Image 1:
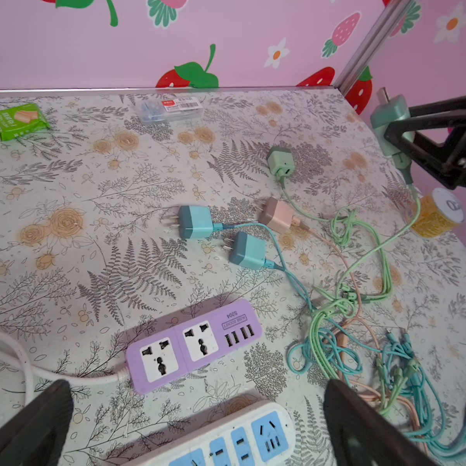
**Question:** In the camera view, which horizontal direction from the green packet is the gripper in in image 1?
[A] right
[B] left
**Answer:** A

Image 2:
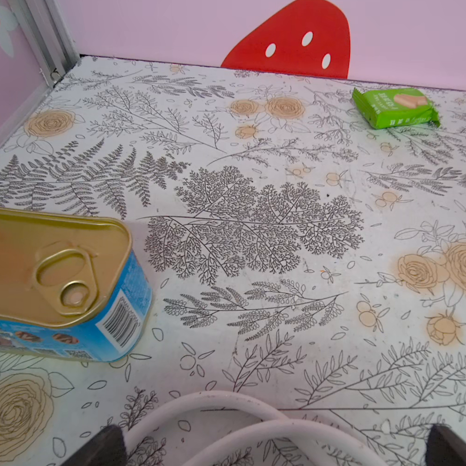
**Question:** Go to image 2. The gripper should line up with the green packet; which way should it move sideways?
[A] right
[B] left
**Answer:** A

